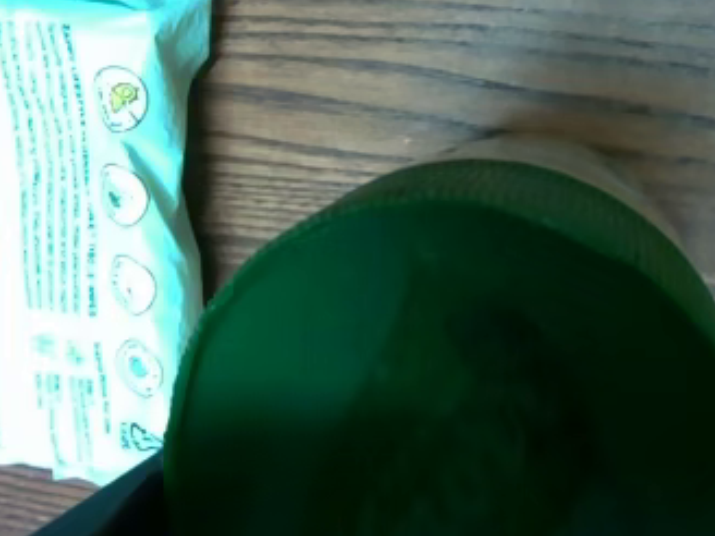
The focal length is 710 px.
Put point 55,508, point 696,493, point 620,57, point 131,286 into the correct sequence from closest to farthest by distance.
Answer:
point 696,493, point 620,57, point 131,286, point 55,508

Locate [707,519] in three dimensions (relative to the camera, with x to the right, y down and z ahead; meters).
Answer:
(0.033, 0.024, 0.063)

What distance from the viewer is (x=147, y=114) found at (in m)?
0.144

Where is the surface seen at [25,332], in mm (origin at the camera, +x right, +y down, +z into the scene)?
(-71, 14, 169)

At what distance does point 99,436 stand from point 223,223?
55mm

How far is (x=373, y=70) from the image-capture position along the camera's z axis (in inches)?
5.94

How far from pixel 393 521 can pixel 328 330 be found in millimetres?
20

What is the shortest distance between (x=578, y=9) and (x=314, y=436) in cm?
10.4

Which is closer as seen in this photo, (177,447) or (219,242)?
(177,447)

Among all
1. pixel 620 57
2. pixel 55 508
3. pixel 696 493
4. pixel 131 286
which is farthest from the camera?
pixel 55 508

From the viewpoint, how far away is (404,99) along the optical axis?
150mm

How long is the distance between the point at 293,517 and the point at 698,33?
0.114 m

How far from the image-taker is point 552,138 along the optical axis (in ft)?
0.460

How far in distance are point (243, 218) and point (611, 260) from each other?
12.0 cm

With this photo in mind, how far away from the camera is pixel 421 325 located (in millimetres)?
68

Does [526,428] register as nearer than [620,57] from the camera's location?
Yes

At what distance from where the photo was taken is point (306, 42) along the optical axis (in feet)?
0.507

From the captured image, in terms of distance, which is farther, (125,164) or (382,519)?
(125,164)

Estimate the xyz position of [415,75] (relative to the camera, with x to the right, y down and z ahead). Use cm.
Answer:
(1.2, -4.1, 14.8)

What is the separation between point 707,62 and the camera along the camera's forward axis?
0.421 feet

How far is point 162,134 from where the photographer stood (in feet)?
0.481

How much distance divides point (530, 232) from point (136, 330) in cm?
11.5

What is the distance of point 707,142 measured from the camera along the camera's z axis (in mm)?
132
